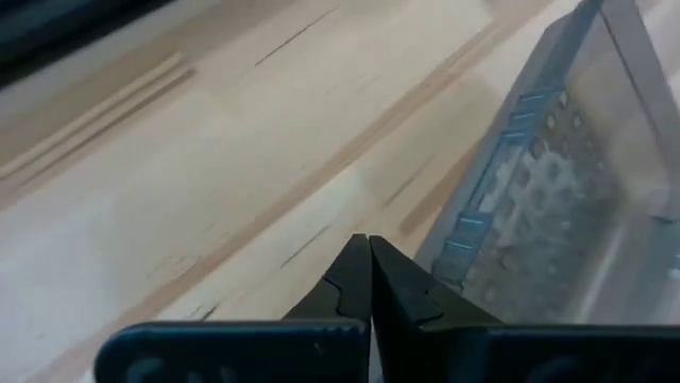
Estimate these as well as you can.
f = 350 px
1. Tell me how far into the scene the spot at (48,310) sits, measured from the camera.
11.5cm
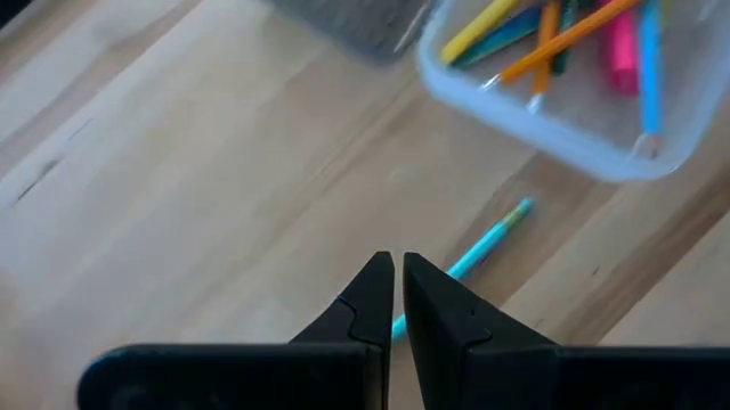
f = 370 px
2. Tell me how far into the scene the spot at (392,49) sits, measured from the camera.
22.0cm
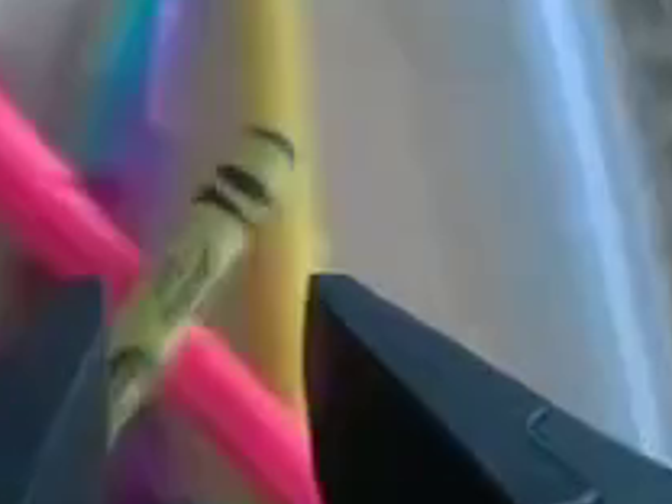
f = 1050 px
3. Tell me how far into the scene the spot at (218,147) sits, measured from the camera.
15.9cm
